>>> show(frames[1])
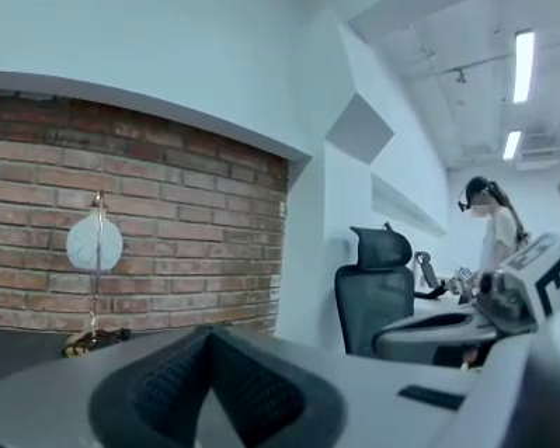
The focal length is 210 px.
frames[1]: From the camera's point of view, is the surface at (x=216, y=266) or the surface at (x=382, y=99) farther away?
The surface at (x=382, y=99)
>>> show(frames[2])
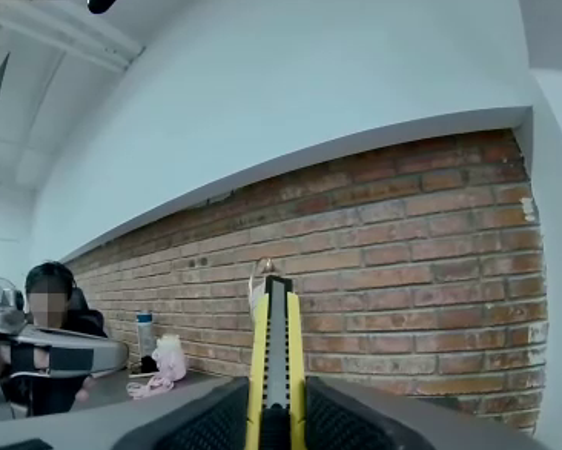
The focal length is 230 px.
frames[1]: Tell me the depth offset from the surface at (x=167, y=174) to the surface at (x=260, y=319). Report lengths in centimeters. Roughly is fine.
Approx. 26 centimeters
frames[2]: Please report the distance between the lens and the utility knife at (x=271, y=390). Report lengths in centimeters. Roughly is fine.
Approx. 9 centimeters
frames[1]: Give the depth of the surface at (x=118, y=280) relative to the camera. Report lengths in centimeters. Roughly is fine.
Approx. 47 centimeters
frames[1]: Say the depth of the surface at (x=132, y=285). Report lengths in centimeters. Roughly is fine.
Approx. 50 centimeters
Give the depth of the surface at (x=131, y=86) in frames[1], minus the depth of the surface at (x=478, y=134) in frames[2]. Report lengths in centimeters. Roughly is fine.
-13 centimeters
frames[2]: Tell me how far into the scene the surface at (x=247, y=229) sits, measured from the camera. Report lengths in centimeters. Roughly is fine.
Approx. 80 centimeters
